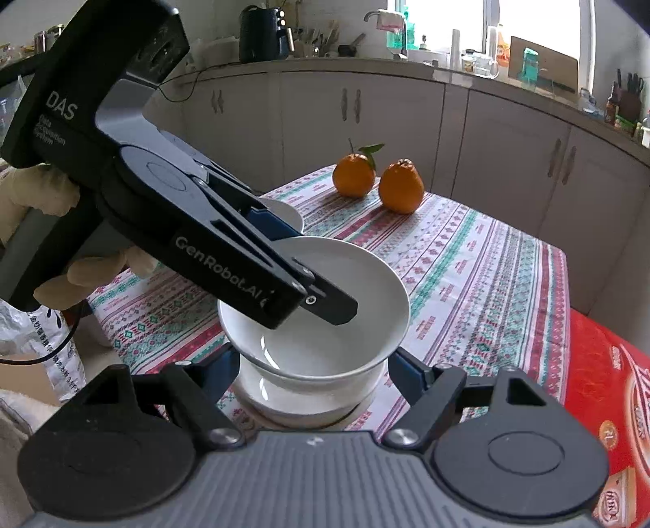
Pixel (496, 151) lies at roughly 85 centimetres from the camera.
Between pixel (261, 505) and pixel (243, 78), the greater distance from the camera belongs to pixel (243, 78).
Pixel (373, 498) has a depth from the camera of 4 centimetres.
